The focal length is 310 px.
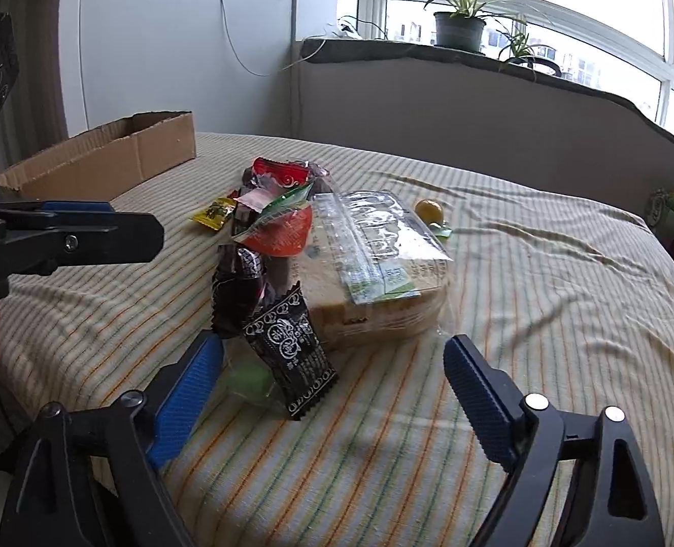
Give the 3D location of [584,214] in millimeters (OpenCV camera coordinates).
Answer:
(298, -64, 283)

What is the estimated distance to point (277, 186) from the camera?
20.1 centimetres

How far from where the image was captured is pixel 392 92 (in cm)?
67.0

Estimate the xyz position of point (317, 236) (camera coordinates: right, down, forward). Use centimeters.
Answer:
(-1.0, -1.8, 15.6)

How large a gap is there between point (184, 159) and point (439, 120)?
1.948 ft

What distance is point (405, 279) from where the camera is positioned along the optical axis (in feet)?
0.43

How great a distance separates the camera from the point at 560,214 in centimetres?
27.9

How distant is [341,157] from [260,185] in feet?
0.58

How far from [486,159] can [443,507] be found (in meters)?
0.76

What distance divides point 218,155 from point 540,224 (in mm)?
382

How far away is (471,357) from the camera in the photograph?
0.09m

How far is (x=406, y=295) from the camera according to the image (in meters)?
0.13

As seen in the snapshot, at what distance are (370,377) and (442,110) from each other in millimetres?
717

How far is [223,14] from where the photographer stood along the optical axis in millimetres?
443

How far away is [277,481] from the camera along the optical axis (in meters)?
0.09

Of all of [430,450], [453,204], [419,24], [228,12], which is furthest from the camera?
[419,24]

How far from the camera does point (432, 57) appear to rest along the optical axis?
22.96 inches

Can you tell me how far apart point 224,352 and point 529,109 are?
78.1cm

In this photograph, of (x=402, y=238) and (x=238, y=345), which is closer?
(x=238, y=345)

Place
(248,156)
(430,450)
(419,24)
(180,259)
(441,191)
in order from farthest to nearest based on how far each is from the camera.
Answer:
(419,24) > (248,156) > (441,191) > (180,259) > (430,450)

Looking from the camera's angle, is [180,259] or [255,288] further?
[180,259]

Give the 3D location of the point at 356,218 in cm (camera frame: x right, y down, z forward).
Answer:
(1.0, -2.9, 16.5)
